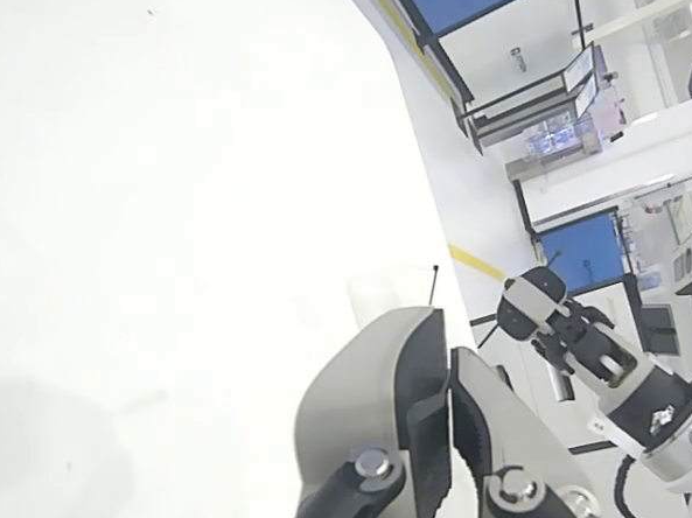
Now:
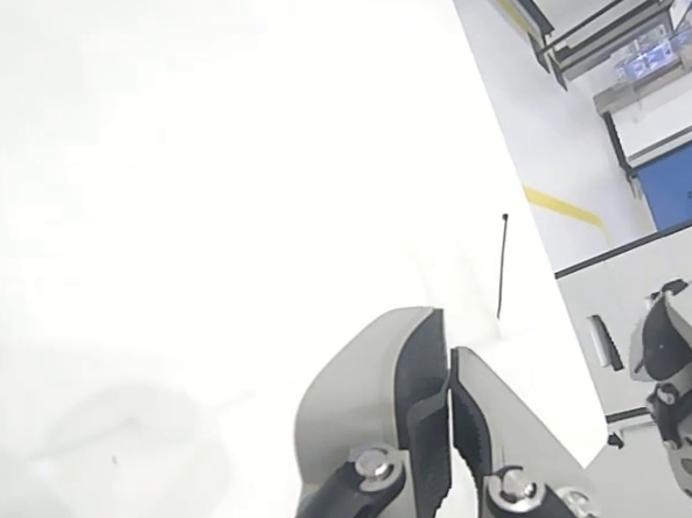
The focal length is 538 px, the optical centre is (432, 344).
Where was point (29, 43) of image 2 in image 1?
[23, 60]
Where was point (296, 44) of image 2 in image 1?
[257, 92]
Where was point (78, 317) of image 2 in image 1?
[46, 325]
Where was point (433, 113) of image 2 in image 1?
[369, 168]
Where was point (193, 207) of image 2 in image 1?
[156, 231]
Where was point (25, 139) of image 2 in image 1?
[12, 150]
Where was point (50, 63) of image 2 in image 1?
[40, 81]
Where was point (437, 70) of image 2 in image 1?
[374, 129]
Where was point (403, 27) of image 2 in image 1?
[348, 87]
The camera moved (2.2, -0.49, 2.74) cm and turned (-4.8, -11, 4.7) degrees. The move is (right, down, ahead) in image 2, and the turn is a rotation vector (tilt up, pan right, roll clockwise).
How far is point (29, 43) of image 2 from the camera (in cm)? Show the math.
Match in image 1: (23, 60)
Lens distortion: too large to triangulate
Estimated depth ≈ 19.3 cm
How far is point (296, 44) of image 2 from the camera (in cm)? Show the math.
Match in image 1: (257, 92)
Lens distortion: small
Without the rotation = (257, 92) rotated by (4.8, 11, -4.7) degrees = (339, 59)
Parallax in x = 339 - 296 = 43 px
Pixels from centre = 339 - 432 = -93 px
Depth = (focal length · move right - pixels from centre · move ahead) / parallax = (538 · 2.2 - (-93) · 2.74) / 43 = (1183.6 - (-254.82)) / 43 = 1438.42 / 43 = 33.5 cm
